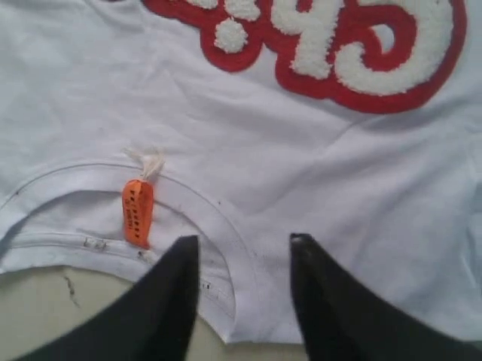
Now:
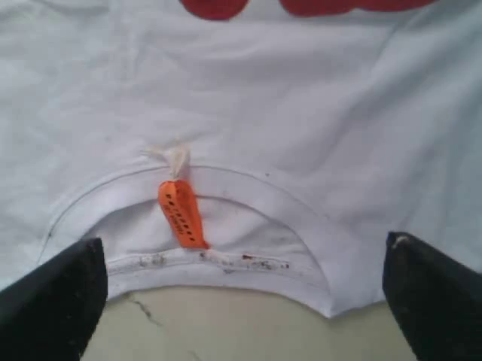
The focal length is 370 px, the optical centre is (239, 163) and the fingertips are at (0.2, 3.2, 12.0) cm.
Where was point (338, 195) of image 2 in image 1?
[268, 239]
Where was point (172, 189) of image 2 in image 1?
[138, 188]
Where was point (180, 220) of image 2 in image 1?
[133, 216]
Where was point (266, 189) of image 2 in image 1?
[214, 215]
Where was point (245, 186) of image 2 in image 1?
[198, 207]
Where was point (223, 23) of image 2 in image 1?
[227, 74]
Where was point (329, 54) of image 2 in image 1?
[298, 125]
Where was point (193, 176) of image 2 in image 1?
[158, 183]
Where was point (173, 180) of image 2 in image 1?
[141, 181]
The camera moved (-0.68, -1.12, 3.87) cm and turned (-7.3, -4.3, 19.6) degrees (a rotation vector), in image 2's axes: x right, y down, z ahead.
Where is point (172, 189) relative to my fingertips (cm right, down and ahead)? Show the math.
In image 1: (138, 188)
Lens distortion: small, but the shift is too small to rely on once the turn is undone
Depth by eye ≈ 20.1 cm
Right of the camera = (x - centre x) · depth / focal length = (172 - 239) · 20.1 / 370 = -3.6 cm
Down from the camera = (y - centre y) · depth / focal length = (189 - 163) · 20.1 / 370 = 1.4 cm
From the fingertips = (right, down, depth) - fingertips = (-3.6, 1.4, 20.1) - (0.2, 3.2, 12.0) = (-3.8, -1.8, 8.1) cm
Between the fingers? no
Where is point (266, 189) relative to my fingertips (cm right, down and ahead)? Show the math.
In image 1: (214, 215)
Lens distortion: small
Without the rotation = (214, 215) rotated by (7.3, 4.3, -19.6) degrees = (252, 169)
Disparity in y = 169 - 189 = -20 px
Pixels from centre = 169 - 163 = 6 px
Depth = (focal length · move down - pixels from centre · move ahead) / disparity = (370 · (-1.12) - 6 · 3.87) / (-20) = (-414.4 - 23.22) / (-20) = -437.62 / (-20) = 21.9 cm
Right of the camera = (x - centre x) · depth / focal length = (266 - 239) · 21.9 / 370 = 1.6 cm
Down from the camera = (y - centre y) · depth / focal length = (189 - 163) · 21.9 / 370 = 1.5 cm
From the fingertips = (right, down, depth) - fingertips = (1.6, 1.5, 21.9) - (0.2, 3.2, 12.0) = (1.4, -1.7, 9.9) cm
Between the fingers? no
